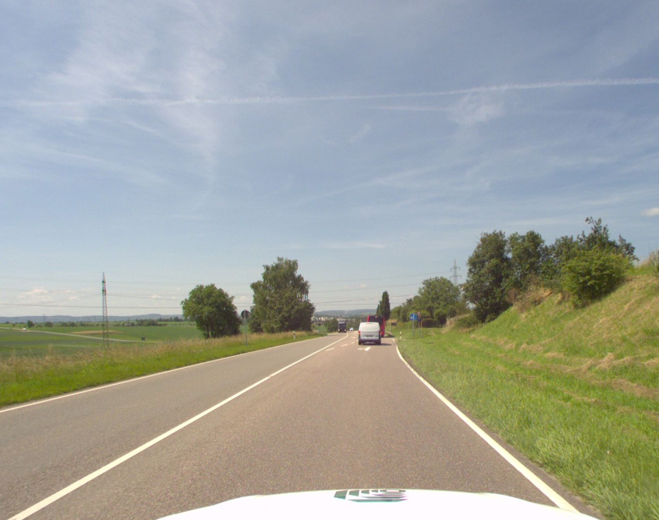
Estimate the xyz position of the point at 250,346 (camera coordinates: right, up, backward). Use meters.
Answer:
(-5.24, -5.82, -29.64)

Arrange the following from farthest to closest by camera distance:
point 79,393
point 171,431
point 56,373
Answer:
point 56,373 → point 79,393 → point 171,431

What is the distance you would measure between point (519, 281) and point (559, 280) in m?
29.3

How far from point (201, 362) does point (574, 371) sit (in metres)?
14.6

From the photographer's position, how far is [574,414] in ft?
20.0

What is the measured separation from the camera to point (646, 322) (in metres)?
11.4

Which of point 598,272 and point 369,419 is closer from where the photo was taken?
point 369,419

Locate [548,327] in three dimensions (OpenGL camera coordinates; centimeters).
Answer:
(922, -281, -1758)

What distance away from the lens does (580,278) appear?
1691 cm

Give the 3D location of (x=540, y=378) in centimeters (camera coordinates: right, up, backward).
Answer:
(578, -319, -1130)

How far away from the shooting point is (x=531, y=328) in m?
19.4

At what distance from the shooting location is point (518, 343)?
17775 millimetres

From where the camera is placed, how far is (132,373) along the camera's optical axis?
45.6 ft

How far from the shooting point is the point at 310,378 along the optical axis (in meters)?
12.8

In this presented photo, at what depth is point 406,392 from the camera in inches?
376

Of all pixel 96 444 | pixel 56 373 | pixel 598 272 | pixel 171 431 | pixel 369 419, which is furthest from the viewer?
pixel 598 272

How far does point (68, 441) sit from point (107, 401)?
130 inches

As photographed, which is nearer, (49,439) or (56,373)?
(49,439)

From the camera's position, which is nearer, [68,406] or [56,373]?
[68,406]

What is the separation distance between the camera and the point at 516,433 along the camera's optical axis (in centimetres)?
526

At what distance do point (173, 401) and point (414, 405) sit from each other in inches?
194

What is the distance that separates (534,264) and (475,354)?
1240 inches

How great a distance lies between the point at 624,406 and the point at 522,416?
3.49 meters
